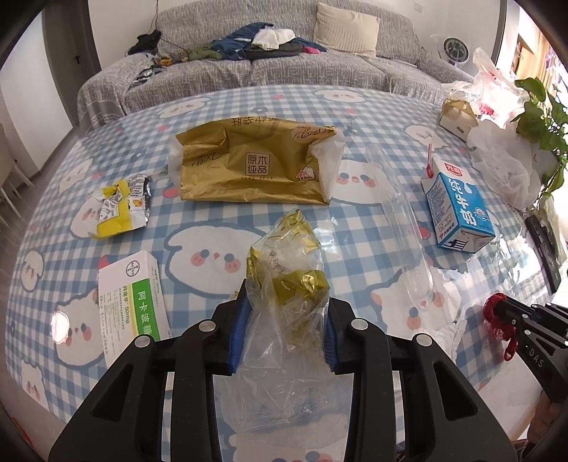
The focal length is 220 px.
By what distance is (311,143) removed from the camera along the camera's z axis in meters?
0.180

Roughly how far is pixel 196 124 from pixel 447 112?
1.714 ft

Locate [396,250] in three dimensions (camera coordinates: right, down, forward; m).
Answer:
(0.109, 0.016, 0.189)

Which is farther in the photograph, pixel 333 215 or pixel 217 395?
pixel 333 215

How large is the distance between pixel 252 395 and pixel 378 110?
1.594 ft

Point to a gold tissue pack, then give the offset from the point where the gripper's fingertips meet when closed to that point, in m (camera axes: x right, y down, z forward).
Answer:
(256,164), offset (-0.026, -0.103, 0.077)

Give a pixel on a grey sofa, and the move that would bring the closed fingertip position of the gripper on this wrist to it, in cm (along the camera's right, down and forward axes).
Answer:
(249, 64), offset (-14.7, -78.2, 61.9)

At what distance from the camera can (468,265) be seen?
0.581 feet

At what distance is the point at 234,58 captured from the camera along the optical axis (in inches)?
29.85

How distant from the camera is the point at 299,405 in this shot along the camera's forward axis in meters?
0.120

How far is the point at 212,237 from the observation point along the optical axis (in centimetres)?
19.5

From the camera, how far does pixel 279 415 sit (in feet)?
0.378

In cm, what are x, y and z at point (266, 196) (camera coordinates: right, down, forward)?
(-1.5, -3.6, 21.2)

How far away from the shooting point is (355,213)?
0.212 m

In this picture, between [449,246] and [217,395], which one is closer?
[217,395]

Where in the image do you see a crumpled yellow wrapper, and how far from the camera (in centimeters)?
(121,206), 18.7 centimeters

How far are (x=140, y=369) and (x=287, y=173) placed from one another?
0.201 metres

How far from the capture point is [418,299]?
0.530 ft

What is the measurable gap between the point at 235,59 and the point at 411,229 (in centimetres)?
103.3

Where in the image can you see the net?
(490,306)

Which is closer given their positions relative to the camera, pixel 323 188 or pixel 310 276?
pixel 310 276
